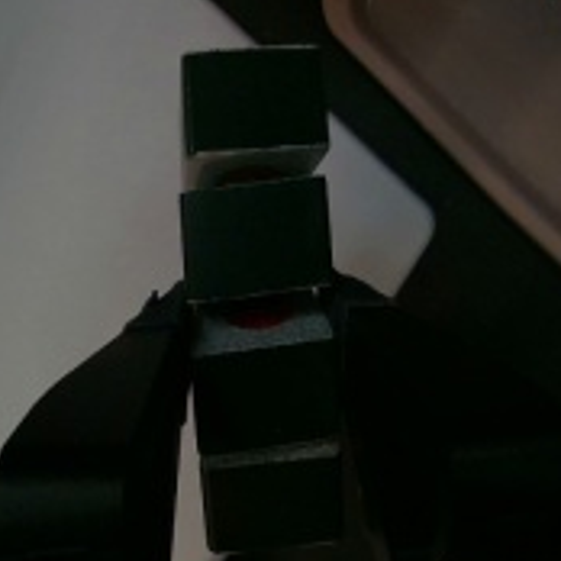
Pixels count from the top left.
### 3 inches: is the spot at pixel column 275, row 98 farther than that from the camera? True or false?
True

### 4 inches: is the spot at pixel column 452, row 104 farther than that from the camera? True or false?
True

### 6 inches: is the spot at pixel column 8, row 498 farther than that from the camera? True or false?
False

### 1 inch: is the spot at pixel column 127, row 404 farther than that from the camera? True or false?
True

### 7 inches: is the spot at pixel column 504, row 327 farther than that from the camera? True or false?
True

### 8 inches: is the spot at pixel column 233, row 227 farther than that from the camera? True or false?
False

